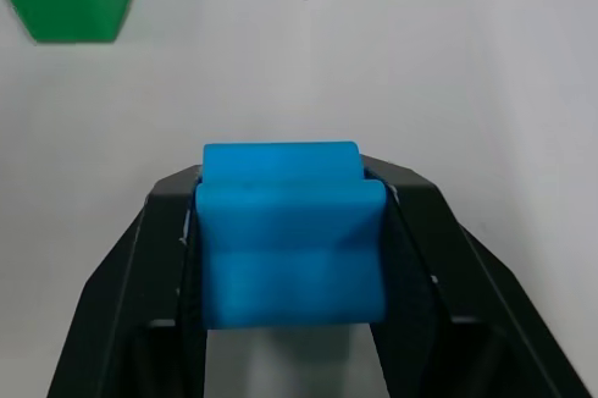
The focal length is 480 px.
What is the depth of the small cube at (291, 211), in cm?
8.1
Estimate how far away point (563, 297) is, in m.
0.096
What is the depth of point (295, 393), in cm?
8.9
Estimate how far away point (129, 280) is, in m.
0.062
